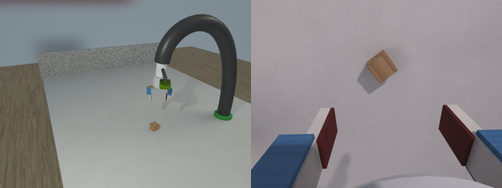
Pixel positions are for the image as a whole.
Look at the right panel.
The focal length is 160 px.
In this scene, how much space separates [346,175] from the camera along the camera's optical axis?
0.359 metres

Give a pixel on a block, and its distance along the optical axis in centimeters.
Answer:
(381, 66), 22.6 centimeters

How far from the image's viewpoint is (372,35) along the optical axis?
0.239 metres

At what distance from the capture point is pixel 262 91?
265 millimetres

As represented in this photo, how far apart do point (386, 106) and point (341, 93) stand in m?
0.085

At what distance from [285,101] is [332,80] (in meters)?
0.095

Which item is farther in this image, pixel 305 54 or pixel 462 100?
pixel 462 100

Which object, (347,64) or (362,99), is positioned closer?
(347,64)

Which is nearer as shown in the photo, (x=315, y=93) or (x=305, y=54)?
(x=305, y=54)

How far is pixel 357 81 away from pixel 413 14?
5.17 inches

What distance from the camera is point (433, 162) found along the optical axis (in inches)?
13.96

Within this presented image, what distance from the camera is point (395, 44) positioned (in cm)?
24.7

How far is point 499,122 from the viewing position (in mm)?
317

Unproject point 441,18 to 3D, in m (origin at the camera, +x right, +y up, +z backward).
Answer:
(0.093, 0.111, -0.235)

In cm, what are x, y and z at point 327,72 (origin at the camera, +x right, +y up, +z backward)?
(-8.1, 3.5, -25.9)

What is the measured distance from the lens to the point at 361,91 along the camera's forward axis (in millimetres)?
276

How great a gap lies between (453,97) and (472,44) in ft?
0.303

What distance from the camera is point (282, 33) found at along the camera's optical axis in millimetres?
230
